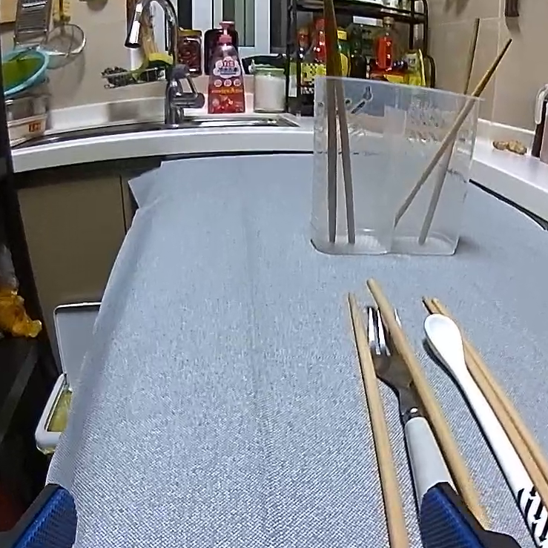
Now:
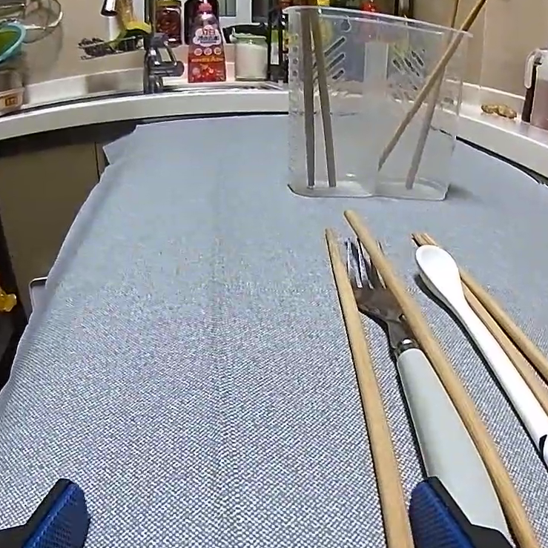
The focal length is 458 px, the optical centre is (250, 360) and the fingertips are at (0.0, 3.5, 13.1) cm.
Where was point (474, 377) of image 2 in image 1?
[468, 438]
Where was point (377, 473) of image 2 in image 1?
[388, 518]
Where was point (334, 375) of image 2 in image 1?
[354, 438]
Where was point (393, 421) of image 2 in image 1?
[400, 477]
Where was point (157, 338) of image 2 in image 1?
[208, 401]
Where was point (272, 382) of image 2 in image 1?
[305, 444]
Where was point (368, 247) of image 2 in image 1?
[384, 314]
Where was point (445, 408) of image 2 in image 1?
[440, 469]
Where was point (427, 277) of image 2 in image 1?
[434, 345]
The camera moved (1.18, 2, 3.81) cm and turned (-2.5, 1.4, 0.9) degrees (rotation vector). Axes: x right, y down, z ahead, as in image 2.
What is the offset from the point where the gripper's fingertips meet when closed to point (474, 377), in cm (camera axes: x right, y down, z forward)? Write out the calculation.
Match in image 1: (468, 438)
Lens distortion: too large to triangulate
Depth by eye ≈ 16.4 cm
Right of the camera ≈ 8.8 cm
Down from the camera ≈ 0.7 cm
Offset = (right, down, depth) - fingertips = (8.8, 0.7, 16.4) - (0.0, 3.5, 13.1) = (8.8, -2.8, 3.3) cm
Between the fingers? no
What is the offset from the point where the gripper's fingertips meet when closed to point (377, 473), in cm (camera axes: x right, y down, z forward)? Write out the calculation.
Match in image 1: (388, 518)
Lens distortion: too large to triangulate
Depth by eye ≈ 12.7 cm
Right of the camera ≈ 3.7 cm
Down from the camera ≈ 3.3 cm
Offset = (right, down, depth) - fingertips = (3.7, 3.3, 12.7) - (0.0, 3.5, 13.1) = (3.7, -0.2, -0.4) cm
Between the fingers? maybe
